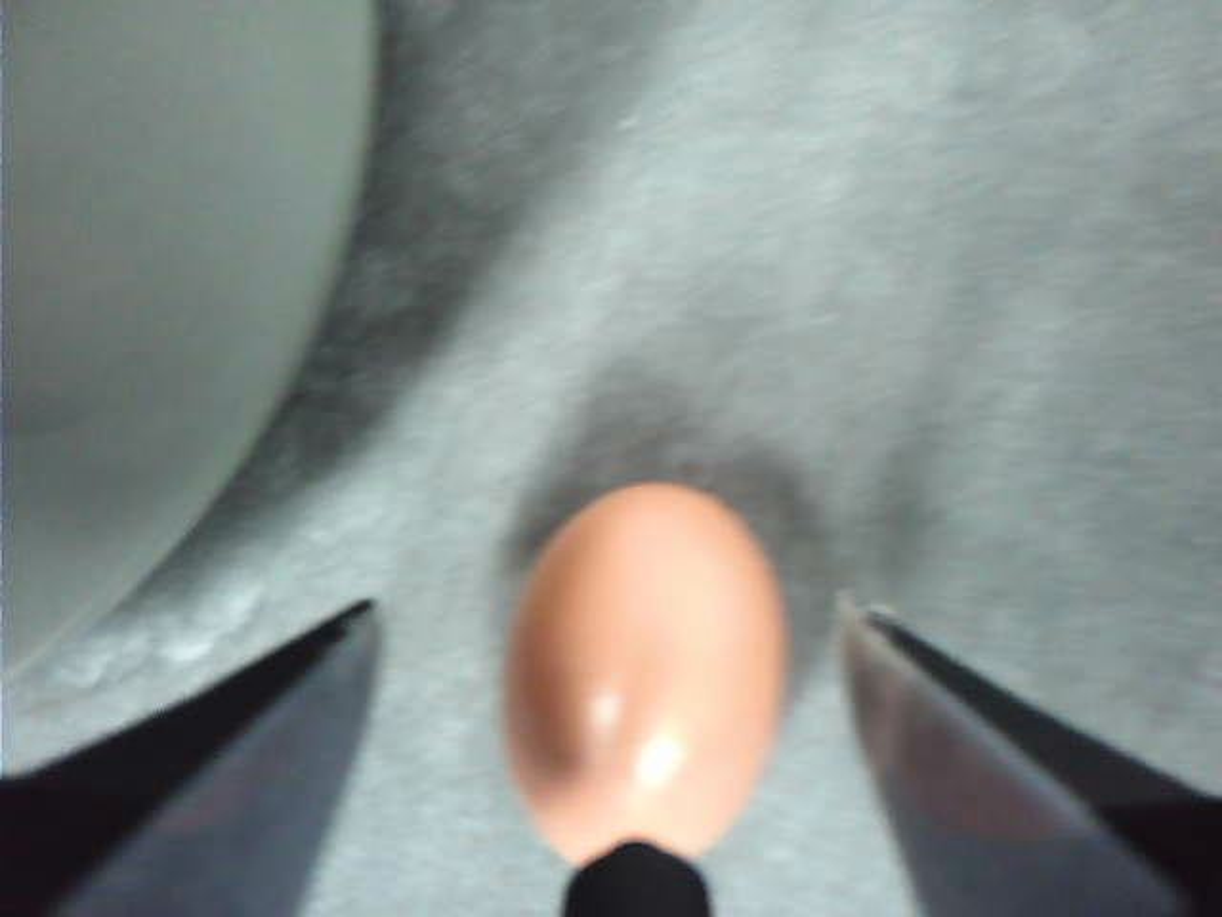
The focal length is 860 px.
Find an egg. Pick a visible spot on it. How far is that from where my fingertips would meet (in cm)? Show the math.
Where the fingertips would meet: at (625, 622), depth ≈ 13.4 cm
Egg: at (646, 639), depth ≈ 12.0 cm
Ahead = object depth - fingertip depth = 12.0 - 13.4 = -1.4 cm
Right of the fingertips ≈ 0.3 cm
Down from the fingertips ≈ 0.0 cm
Straight-line distance = sqrt(ahead^2 + right^2 + down^2) = sqrt((-1.4)^2 + 0.3^2 + 0.0^2) = 1.4 cm
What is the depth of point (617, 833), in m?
0.123
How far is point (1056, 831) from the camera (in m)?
0.082
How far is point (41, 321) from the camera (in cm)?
9.7
